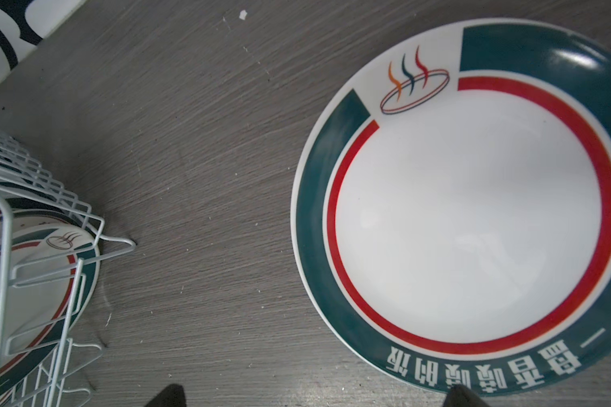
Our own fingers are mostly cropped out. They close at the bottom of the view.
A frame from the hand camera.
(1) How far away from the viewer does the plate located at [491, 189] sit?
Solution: roughly 15.1 centimetres
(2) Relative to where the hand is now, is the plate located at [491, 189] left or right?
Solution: right
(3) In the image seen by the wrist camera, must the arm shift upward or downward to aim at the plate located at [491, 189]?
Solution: up
